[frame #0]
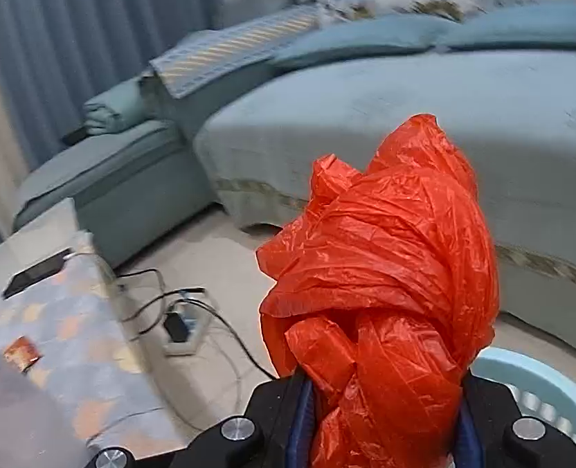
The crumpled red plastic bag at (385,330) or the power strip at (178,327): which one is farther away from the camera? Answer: power strip
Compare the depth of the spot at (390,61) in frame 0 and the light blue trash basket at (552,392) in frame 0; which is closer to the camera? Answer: light blue trash basket at (552,392) in frame 0
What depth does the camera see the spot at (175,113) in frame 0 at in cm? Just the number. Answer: 149.2
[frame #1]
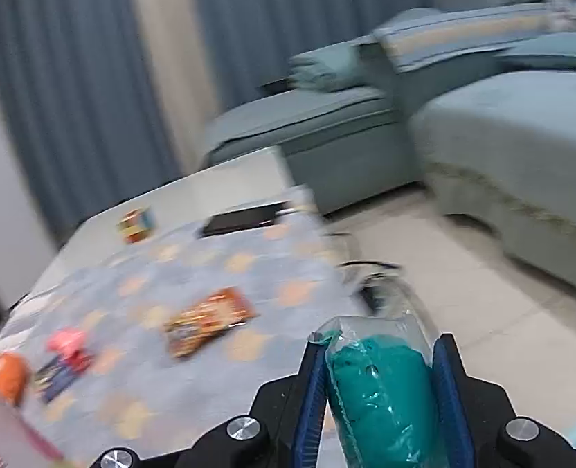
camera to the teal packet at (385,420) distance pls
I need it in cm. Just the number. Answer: 9.5
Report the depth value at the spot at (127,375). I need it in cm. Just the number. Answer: 46.2
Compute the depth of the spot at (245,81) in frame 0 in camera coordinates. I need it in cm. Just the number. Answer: 140.4
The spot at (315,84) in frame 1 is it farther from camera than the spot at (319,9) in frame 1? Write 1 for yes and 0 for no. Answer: 0
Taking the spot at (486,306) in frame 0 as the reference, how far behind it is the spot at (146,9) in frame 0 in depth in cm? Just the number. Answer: 216.8
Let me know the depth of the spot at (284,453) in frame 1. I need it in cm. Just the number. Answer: 7.7
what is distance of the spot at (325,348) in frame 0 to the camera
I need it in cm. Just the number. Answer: 9.5
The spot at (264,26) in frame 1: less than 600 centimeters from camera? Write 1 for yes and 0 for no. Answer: 1
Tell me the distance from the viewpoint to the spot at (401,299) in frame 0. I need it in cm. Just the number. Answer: 9.0
